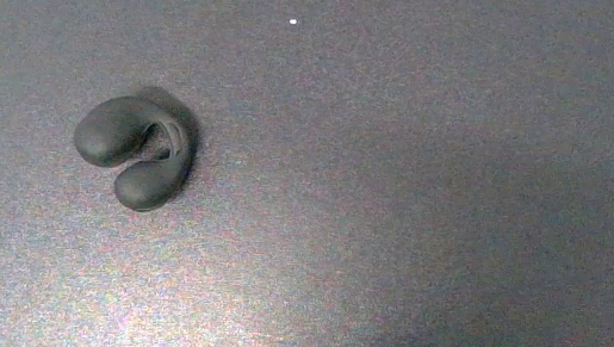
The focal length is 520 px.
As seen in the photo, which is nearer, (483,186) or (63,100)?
(483,186)

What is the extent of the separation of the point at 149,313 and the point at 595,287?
102mm

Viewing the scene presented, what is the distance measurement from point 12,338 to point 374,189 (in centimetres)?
10.2

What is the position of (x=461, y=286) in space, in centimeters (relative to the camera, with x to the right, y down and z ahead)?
(3.4, 2.5, 11.2)

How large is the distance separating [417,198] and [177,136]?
0.057 m

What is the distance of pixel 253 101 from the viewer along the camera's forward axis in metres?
0.124

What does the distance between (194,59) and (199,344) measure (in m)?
0.069

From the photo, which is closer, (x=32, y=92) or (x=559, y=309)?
(x=559, y=309)

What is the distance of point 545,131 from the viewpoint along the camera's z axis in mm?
110

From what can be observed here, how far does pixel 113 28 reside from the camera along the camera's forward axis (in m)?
0.132

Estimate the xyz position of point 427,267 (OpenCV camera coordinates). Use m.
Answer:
(0.027, 0.021, 0.114)

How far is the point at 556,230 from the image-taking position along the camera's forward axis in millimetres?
109

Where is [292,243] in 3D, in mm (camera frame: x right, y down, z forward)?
(-3, 17, 120)

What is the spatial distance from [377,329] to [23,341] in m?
0.092

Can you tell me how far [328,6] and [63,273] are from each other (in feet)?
0.306

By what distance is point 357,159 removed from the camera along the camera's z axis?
11.8cm

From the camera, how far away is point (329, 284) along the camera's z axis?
0.386 feet

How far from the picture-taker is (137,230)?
0.128 meters

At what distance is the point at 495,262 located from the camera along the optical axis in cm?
11.1

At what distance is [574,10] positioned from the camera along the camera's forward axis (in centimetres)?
11.0
